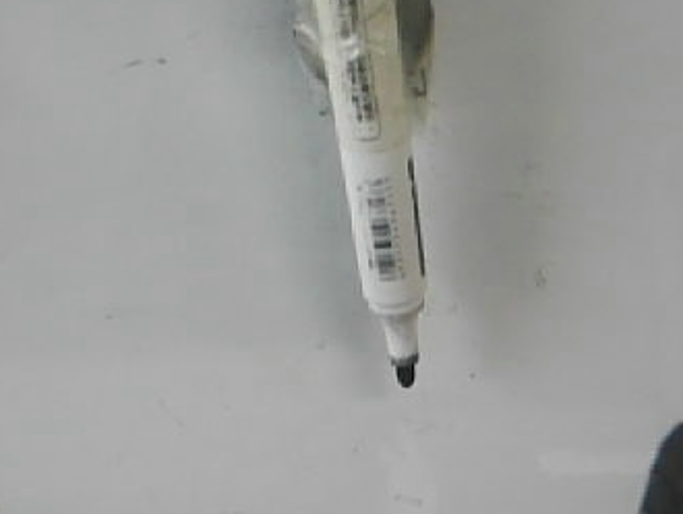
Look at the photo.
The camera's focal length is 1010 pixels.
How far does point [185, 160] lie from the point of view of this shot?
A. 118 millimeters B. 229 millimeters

B

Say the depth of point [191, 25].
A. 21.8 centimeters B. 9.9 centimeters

A

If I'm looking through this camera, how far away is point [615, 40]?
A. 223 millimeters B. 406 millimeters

A

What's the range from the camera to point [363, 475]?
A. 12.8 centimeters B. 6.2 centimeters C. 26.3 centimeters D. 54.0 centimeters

C

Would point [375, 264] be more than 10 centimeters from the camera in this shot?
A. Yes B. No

A

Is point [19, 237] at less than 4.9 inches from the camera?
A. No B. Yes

A

